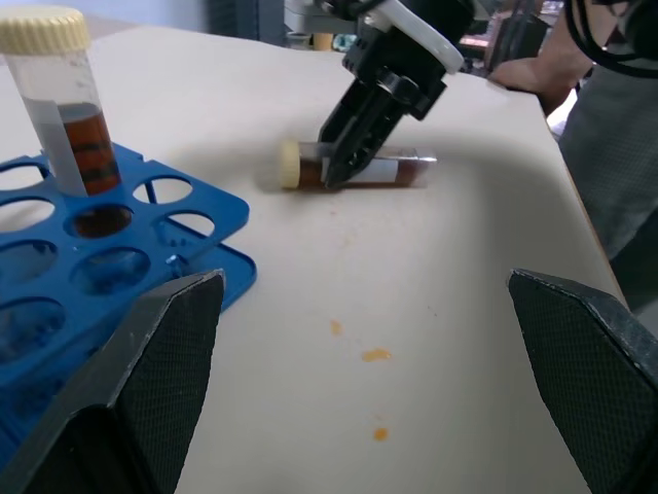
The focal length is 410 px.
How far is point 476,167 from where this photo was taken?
1.115 feet

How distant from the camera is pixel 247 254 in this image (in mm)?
233

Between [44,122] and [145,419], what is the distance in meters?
0.159

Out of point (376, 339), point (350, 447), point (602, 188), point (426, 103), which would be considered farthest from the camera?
point (602, 188)

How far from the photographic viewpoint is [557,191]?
316 millimetres

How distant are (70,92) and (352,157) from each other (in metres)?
0.161

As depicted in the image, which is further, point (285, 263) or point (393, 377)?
point (285, 263)

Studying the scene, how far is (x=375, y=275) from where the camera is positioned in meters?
0.226

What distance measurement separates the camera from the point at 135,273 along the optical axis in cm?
16.5

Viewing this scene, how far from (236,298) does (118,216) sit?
0.068 meters

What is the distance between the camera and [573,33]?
0.990 ft

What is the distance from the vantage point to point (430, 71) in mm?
239

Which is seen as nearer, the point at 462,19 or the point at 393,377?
the point at 393,377

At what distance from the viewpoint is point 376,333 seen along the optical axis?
19.3cm

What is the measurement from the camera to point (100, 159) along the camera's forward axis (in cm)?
18.5

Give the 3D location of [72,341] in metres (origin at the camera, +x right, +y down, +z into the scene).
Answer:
(-0.083, 0.030, 0.130)

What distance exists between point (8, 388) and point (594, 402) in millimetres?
147

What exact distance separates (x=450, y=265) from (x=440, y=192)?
0.273ft

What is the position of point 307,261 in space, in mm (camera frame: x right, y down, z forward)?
(-12, 8, 231)

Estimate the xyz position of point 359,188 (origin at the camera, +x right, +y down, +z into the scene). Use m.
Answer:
(0.022, -0.043, 0.296)

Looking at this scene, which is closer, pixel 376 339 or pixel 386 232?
pixel 376 339

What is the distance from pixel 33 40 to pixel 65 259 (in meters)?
0.081

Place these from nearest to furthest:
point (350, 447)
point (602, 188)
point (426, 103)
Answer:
1. point (350, 447)
2. point (426, 103)
3. point (602, 188)
